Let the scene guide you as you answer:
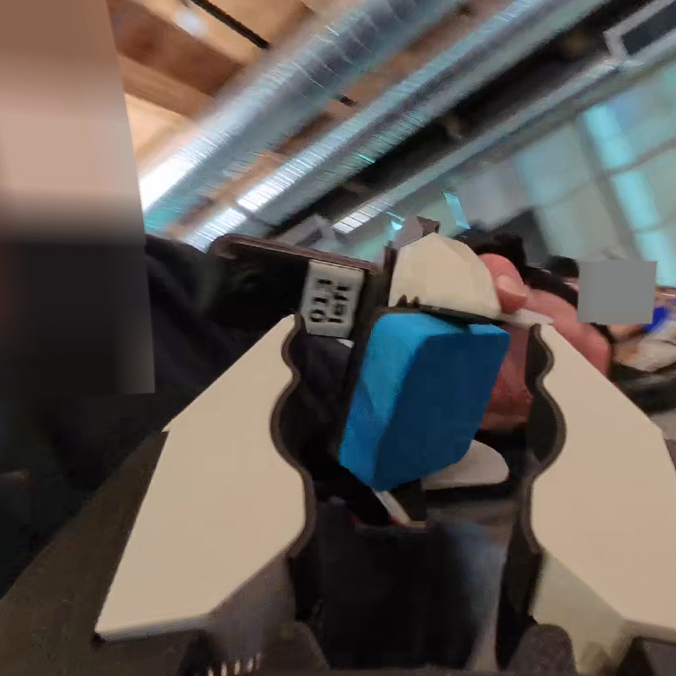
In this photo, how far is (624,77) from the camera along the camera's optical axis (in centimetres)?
453.6

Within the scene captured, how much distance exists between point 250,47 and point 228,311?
3998 mm

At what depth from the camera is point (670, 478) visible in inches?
2.86

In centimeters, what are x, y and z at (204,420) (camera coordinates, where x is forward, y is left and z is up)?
(9.7, 2.4, -1.6)

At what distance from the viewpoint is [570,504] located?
71 mm

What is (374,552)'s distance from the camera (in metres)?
0.42

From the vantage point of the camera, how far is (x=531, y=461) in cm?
24.2

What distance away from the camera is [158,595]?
2.60 inches

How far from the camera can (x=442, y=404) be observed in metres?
0.14

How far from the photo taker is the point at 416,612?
0.40 metres

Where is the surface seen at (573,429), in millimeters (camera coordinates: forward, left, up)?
(85, -44, -17)

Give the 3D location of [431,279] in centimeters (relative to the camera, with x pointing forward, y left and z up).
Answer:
(14.8, -2.9, 1.6)

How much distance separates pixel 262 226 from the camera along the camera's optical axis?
4.83m
